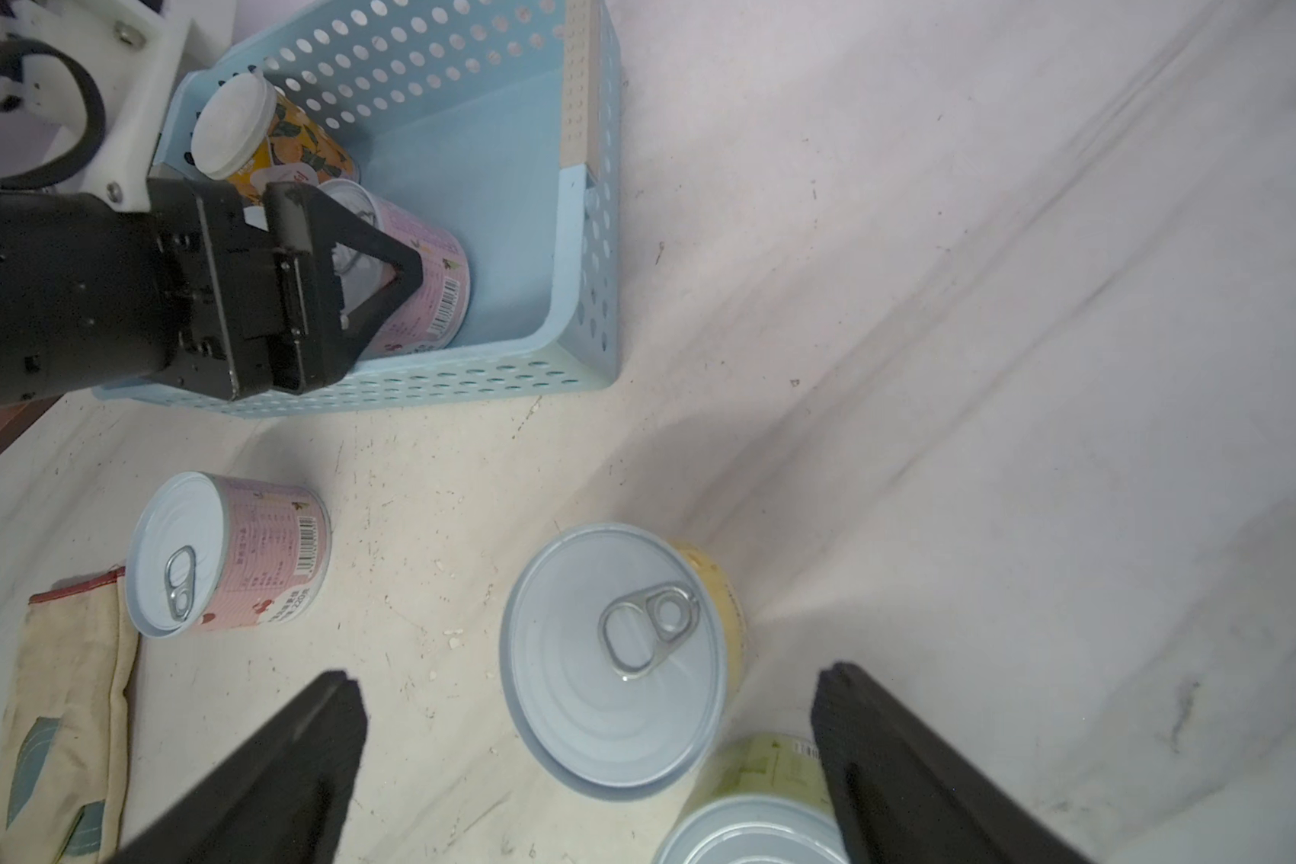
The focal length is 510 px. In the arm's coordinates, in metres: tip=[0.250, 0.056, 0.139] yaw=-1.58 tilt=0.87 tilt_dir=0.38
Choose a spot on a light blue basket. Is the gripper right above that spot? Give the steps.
Light blue basket: pixel (456, 62)
Where the gripper would land: (680, 654)
Gap right in the image ≈ -0.126 m
Gap up in the image ≈ 0.300 m
Image right, in the arm's axes = (cos(yaw), sin(yaw)) = (cos(-1.58), sin(-1.58)) = (-0.009, -1.000)
Image up, in the arm's axes = (-sin(yaw), cos(yaw)) = (1.000, -0.009)
Move = gap right × image right + gap up × image up = -0.126 × (-0.009, -1.000) + 0.300 × (1.000, -0.009) = (0.301, 0.123) m
Goal = tip + move = (0.250, 0.056) + (0.301, 0.123) = (0.551, 0.179) m
Distance to move = √(0.301² + 0.123²) = 0.325 m
Lined up (within 0.02 m)? 0.325 ≥ 0.02, so no
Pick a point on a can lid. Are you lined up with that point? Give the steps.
Can lid: pixel (614, 655)
Where the gripper would land: (680, 654)
Gap right in the image ≈ -0.021 m
Gap up in the image ≈ -0.001 m
Image right, in the arm's axes = (cos(yaw), sin(yaw)) = (cos(-1.58), sin(-1.58)) = (-0.009, -1.000)
Image up, in the arm's axes = (-sin(yaw), cos(yaw)) = (1.000, -0.009)
Move = gap right × image right + gap up × image up = -0.021 × (-0.009, -1.000) + (-0.001) × (1.000, -0.009) = (-0.001, 0.021) m
Goal = tip + move = (0.250, 0.056) + (-0.001, 0.021) = (0.249, 0.077) m
Distance to move = √((-0.001)² + 0.021²) = 0.021 m
Lined up (within 0.02 m)? 0.021 ≥ 0.02, so no
